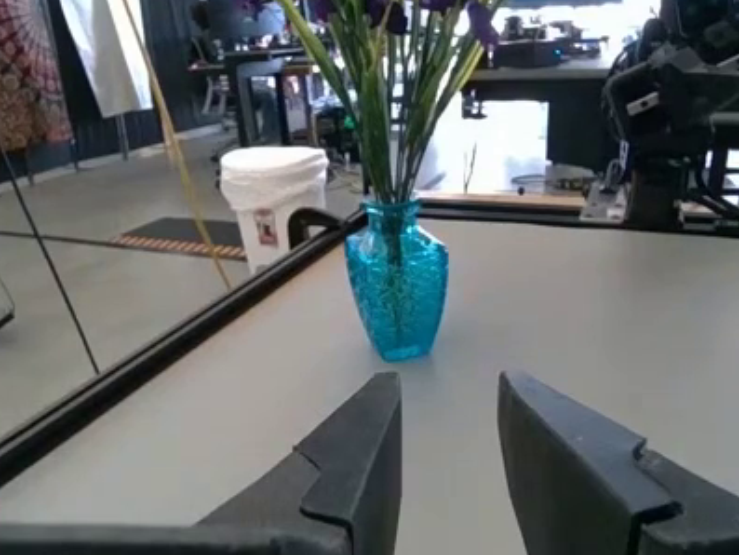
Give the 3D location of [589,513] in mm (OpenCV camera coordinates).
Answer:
(25, 27, 66)

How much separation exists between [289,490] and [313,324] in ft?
1.630

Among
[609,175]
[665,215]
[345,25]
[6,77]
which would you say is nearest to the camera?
[345,25]

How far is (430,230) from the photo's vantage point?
2.515 ft

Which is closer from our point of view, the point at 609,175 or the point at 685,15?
the point at 685,15

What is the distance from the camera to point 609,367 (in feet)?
1.457

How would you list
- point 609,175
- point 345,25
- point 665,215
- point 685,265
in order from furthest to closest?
point 609,175, point 665,215, point 685,265, point 345,25

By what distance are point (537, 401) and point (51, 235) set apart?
4.337 m

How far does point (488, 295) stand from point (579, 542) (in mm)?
520

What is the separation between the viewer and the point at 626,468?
66 millimetres

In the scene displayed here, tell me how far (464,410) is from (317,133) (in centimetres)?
461.4

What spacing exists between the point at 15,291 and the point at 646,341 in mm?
3284

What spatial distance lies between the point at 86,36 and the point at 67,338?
3.450 meters

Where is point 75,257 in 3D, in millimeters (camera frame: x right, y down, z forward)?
(-1667, -108, 3487)

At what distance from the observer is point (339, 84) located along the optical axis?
394 mm

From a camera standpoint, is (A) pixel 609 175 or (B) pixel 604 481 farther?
(A) pixel 609 175

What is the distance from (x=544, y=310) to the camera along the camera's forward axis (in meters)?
0.540

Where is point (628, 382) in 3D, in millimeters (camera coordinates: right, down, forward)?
(187, 76, 424)

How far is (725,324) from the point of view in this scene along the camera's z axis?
0.486 meters

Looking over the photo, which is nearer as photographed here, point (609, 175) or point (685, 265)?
point (685, 265)

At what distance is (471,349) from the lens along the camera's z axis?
49.0 cm

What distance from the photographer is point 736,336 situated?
18.48 inches

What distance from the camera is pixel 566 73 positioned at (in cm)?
126.9
